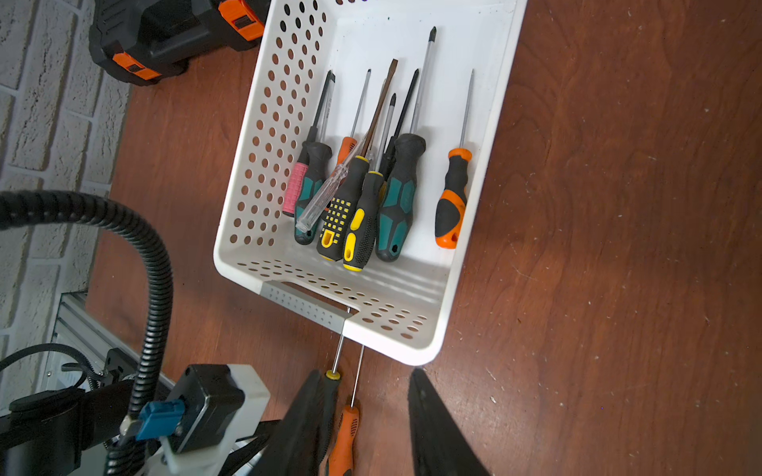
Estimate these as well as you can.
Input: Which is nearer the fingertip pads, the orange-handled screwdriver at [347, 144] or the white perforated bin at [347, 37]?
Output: The orange-handled screwdriver
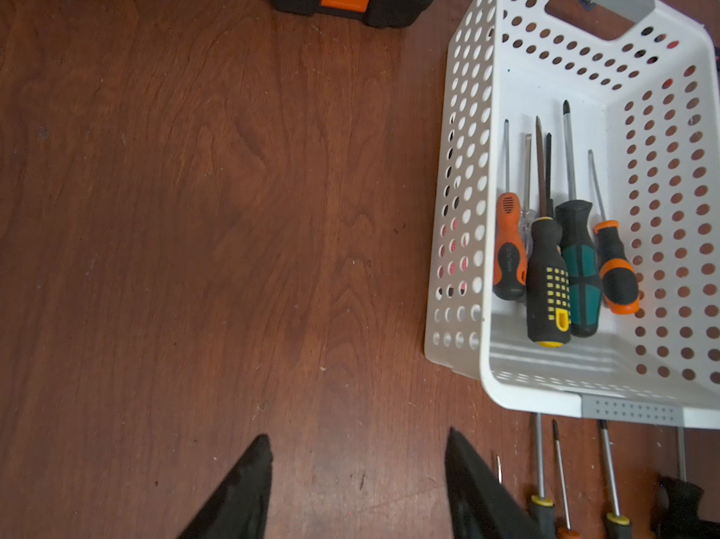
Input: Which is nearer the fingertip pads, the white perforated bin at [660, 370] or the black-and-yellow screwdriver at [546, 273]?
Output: The black-and-yellow screwdriver
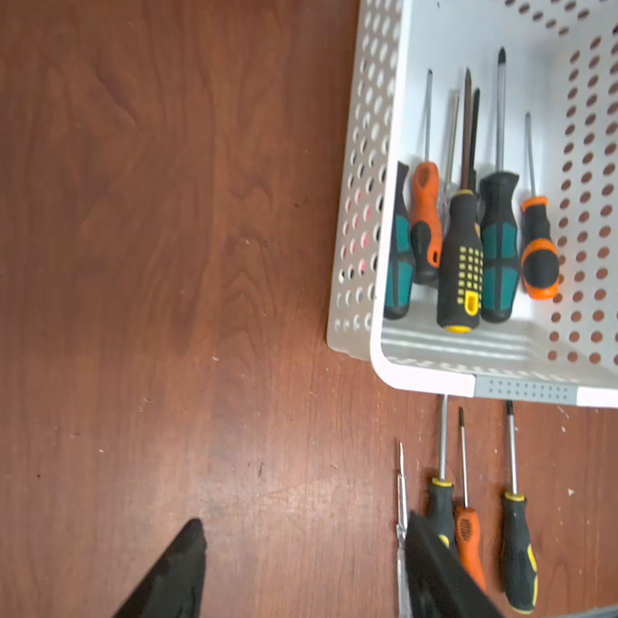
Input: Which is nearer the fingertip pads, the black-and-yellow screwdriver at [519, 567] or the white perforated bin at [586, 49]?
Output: The black-and-yellow screwdriver
